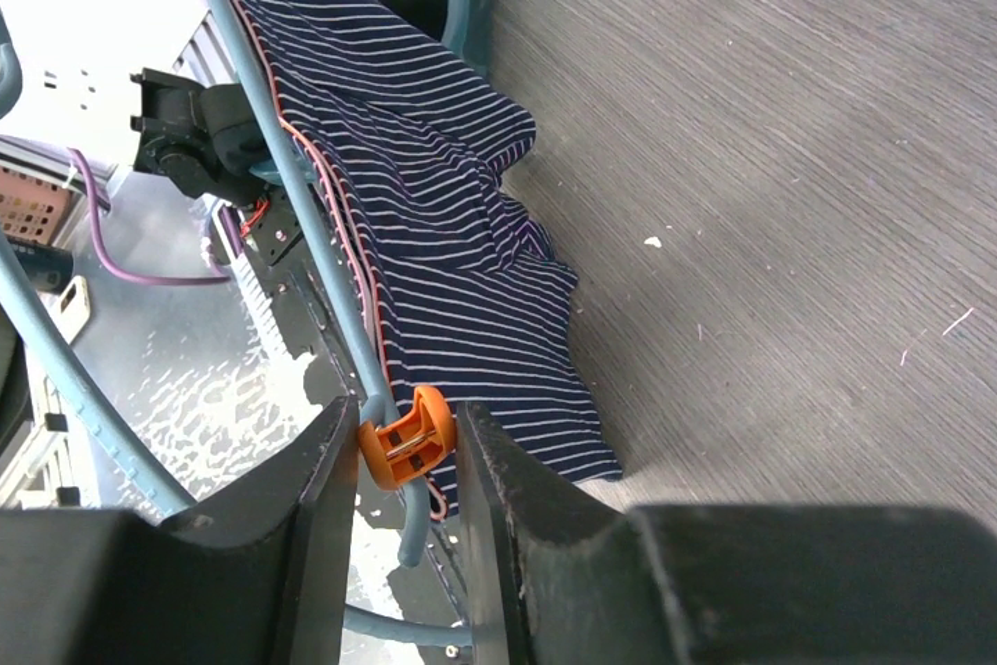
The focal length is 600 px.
What's the distance from my viewpoint to the orange clip located at column 399, row 444?
a) 0.25 m
b) 0.15 m
b) 0.15 m
